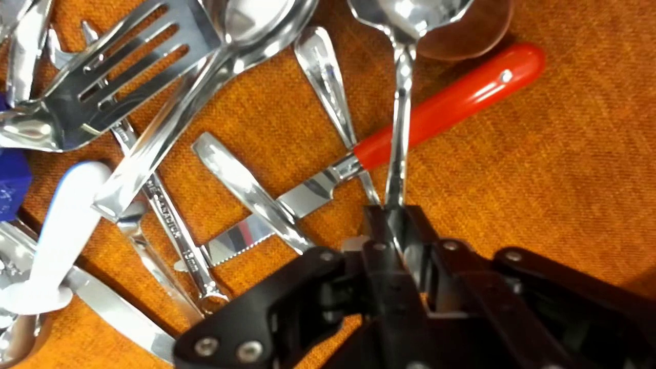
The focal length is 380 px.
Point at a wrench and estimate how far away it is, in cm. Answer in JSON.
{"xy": [212, 298], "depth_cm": 21.9}
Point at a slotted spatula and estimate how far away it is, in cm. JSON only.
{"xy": [58, 122], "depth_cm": 17.2}
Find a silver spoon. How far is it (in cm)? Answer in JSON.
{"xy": [260, 37], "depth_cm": 16.2}
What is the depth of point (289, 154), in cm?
19.1
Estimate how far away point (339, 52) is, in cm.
17.3
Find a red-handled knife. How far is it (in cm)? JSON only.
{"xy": [515, 67], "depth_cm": 15.4}
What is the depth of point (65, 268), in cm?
19.9
